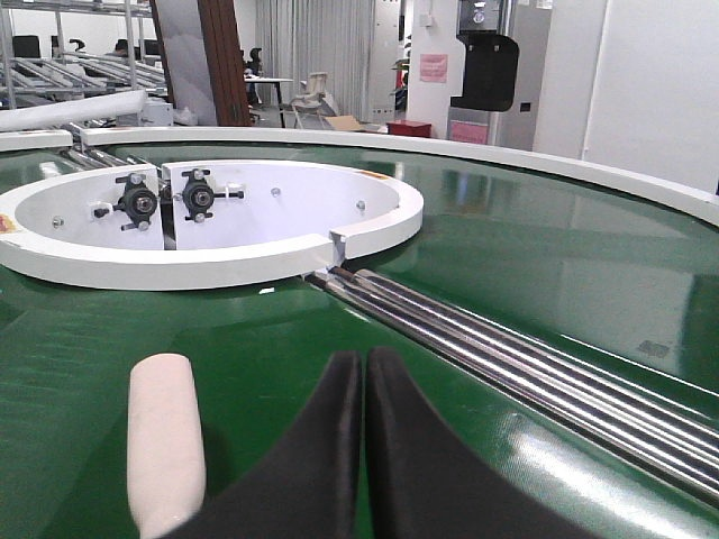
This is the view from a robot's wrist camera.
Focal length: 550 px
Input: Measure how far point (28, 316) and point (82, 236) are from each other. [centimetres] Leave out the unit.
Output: 41.9
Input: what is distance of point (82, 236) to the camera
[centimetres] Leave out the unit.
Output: 92.3
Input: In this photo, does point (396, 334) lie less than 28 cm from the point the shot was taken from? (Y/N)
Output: N
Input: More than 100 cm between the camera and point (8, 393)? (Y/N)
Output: N
